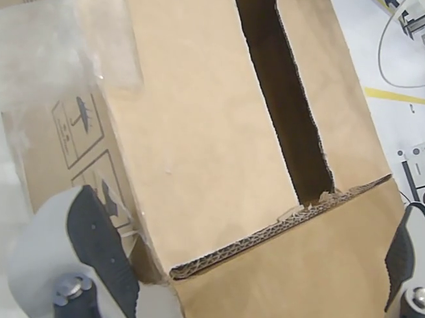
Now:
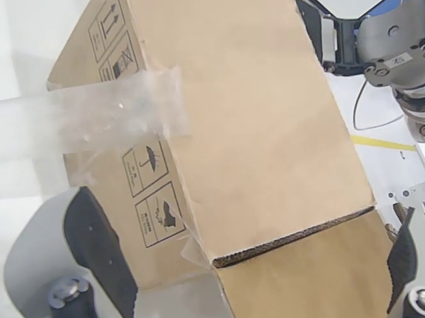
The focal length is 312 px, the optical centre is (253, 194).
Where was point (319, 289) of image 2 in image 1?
[332, 301]
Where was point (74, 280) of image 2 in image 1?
on the gripper
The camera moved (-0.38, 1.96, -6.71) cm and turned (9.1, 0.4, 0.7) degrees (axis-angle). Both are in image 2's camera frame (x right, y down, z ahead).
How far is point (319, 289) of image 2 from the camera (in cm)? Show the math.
Same point in image 1: (332, 301)
Lens distortion: small
With the camera's turn undone = (332, 301) rotated by (-9.1, -0.4, -0.7) degrees = (337, 359)
Parallax in y = 359 − 289 = 70 px
Pixels from centre = 359 − 194 = 165 px
Depth = (focal length × move down − pixels from centre × move ahead) / parallax = (312 × 1.96 − 165 × (-6.71)) / 70 = (611.52 − (-1107.15)) / 70 = 1718.67 / 70 = 24.6 cm
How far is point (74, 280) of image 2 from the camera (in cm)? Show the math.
Same point in image 1: it moves with the camera, so can't triangulate
Estimated depth ≈ 7.8 cm
